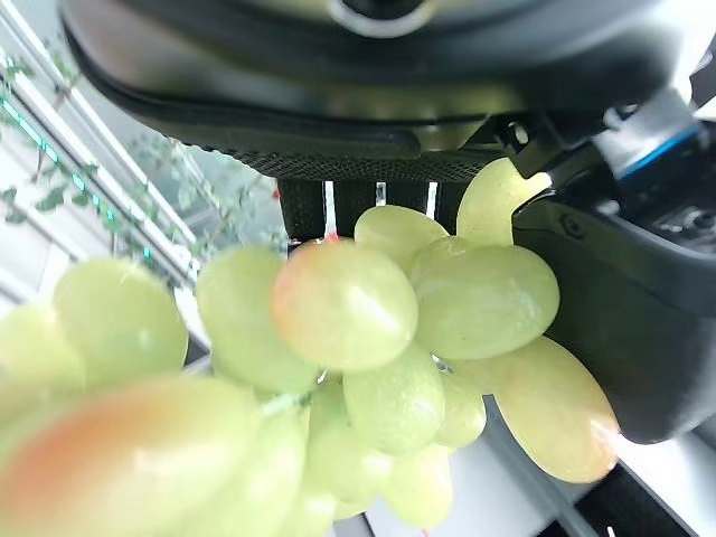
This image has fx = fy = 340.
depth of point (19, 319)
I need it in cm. 8.5 centimeters
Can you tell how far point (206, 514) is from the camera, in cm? 6.1 centimeters
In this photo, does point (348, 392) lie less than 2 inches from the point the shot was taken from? no
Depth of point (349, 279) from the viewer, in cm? 7.0 centimeters
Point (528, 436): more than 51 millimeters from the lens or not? yes
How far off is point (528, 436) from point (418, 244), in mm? 60 millimeters
